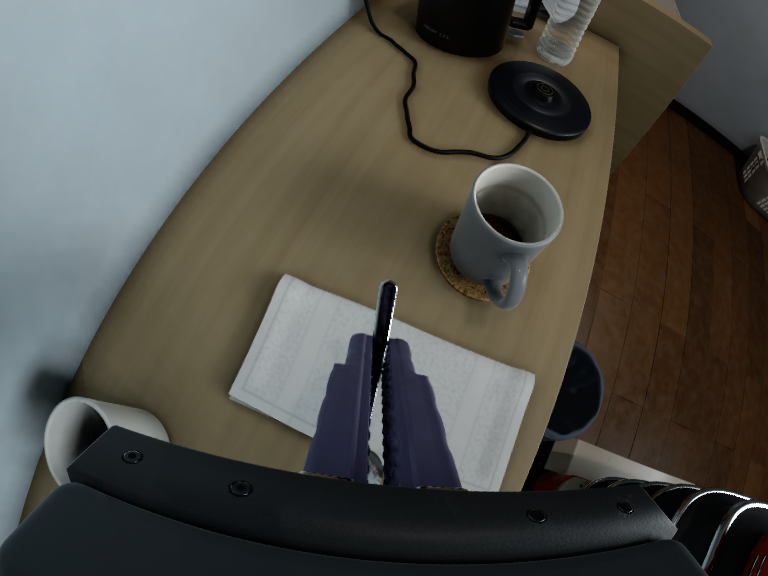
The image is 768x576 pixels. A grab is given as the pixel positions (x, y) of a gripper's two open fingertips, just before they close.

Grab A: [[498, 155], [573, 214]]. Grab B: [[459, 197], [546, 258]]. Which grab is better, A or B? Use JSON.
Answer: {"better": "B", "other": "slips"}

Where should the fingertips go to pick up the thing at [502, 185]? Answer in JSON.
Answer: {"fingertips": [[454, 202], [543, 262]]}

